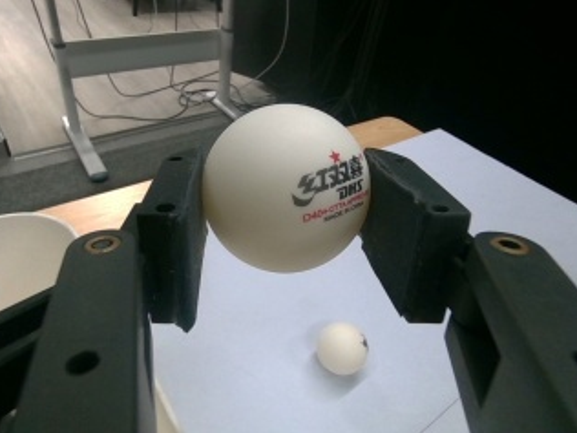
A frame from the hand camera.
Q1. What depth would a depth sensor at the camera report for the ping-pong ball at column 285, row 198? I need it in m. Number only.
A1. 0.10

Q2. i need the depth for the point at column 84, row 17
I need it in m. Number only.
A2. 2.81

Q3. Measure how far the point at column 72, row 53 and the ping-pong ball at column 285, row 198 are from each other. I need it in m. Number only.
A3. 1.72

